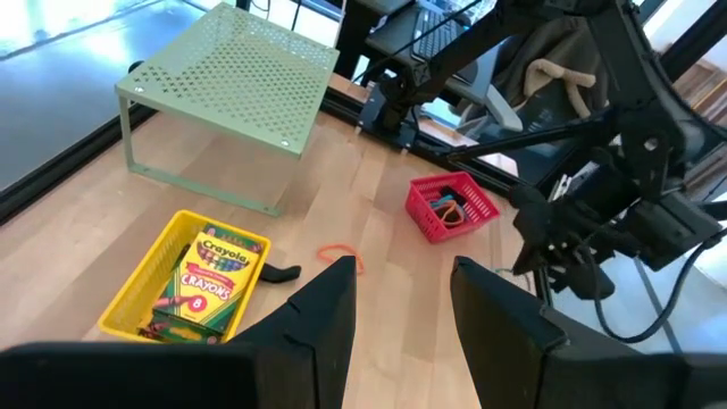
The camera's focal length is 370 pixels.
the spot at (x=31, y=206) vs the spot at (x=584, y=25) farther	The spot at (x=584, y=25).
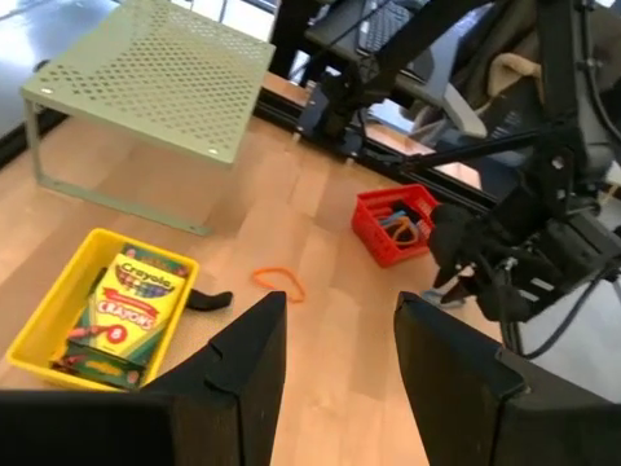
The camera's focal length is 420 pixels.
the spot at (x=370, y=251) vs the spot at (x=564, y=269) farther	The spot at (x=370, y=251).
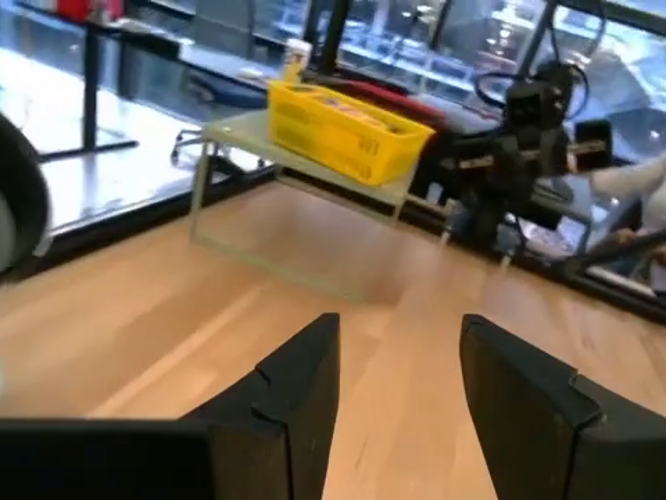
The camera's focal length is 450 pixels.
the spot at (x=235, y=322) vs the spot at (x=595, y=275) farther	The spot at (x=595, y=275).
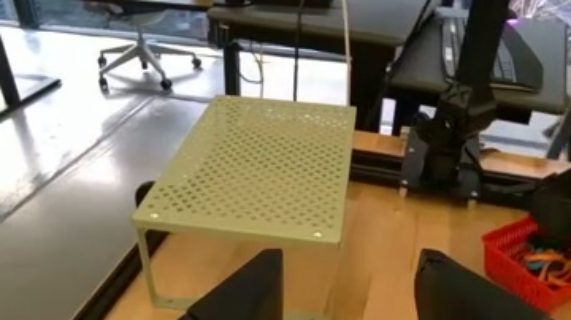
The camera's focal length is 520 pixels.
the spot at (x=535, y=30) vs the spot at (x=175, y=198) farther	The spot at (x=535, y=30).
